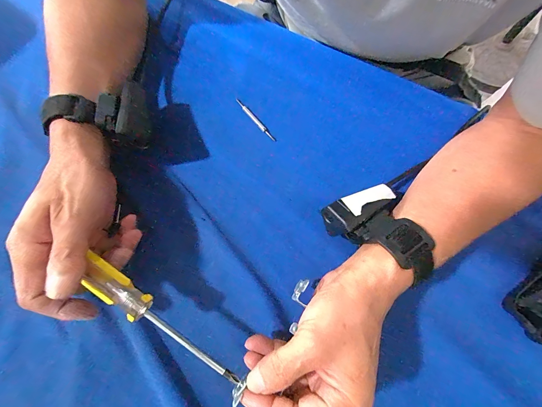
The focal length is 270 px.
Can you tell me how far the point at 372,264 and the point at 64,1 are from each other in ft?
1.237

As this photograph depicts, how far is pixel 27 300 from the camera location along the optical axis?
0.196 metres

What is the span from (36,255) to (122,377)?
0.439 feet

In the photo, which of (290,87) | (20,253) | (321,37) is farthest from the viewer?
(290,87)

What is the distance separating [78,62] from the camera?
0.872 feet

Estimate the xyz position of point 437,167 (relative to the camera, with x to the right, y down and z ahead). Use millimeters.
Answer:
(165, -35, 270)

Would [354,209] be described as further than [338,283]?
Yes

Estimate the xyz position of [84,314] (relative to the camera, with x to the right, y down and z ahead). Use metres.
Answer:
(-0.147, 0.087, 0.214)

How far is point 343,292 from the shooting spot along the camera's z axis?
0.673ft

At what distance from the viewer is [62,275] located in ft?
0.621

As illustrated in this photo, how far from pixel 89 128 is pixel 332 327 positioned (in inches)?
10.34

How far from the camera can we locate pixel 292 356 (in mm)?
190

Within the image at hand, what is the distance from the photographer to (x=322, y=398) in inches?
7.35

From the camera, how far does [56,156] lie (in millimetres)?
232

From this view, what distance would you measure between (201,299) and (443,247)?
0.222 m

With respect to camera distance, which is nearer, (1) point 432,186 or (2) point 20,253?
(2) point 20,253

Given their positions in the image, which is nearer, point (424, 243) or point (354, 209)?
point (424, 243)

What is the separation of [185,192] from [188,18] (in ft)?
0.759

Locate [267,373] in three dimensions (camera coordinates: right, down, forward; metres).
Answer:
(-0.003, 0.121, 0.194)

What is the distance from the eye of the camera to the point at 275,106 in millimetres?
378

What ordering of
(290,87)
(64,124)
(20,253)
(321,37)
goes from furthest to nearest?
(290,87) > (321,37) > (64,124) > (20,253)

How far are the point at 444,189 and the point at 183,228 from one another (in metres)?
0.253

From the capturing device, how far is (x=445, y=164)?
0.265 meters
